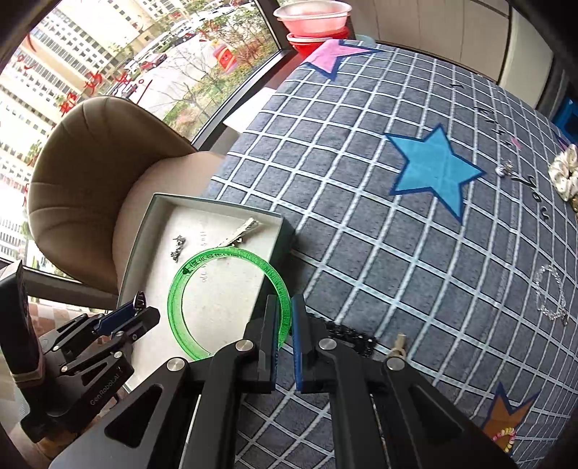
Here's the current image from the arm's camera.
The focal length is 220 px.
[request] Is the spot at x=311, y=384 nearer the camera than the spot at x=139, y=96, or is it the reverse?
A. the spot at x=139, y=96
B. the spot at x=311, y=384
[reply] B
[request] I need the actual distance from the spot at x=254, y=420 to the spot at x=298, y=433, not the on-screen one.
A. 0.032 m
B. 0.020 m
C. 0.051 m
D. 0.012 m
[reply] C
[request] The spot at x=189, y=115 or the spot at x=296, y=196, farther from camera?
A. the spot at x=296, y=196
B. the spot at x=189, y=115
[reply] B
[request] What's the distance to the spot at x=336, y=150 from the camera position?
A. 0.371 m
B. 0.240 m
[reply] B
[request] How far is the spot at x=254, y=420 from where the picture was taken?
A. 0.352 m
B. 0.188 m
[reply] B
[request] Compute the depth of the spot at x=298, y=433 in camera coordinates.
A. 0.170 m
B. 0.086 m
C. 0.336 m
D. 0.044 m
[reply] A
